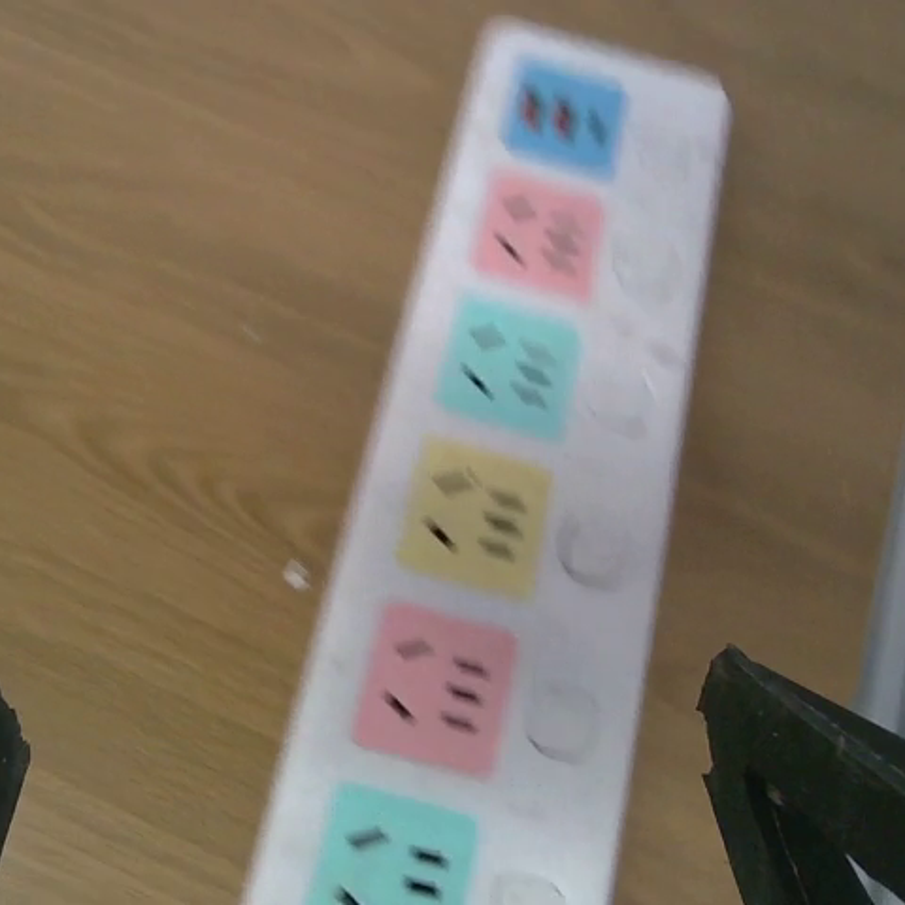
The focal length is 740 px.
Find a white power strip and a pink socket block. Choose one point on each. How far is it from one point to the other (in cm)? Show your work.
White power strip: pixel (460, 745), depth ≈ 17.0 cm
Pink socket block: pixel (436, 692), depth ≈ 17.3 cm
Gap in the image plane ≈ 1.3 cm
Depth gap = 17.3 − 17.0 = 0.3 cm
Distance = √(gap in the image plane² + depth gap²) = √(1.3² + 0.3²) = 1.3 cm
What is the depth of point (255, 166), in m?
0.241
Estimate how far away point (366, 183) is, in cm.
24.3
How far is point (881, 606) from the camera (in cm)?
21.9
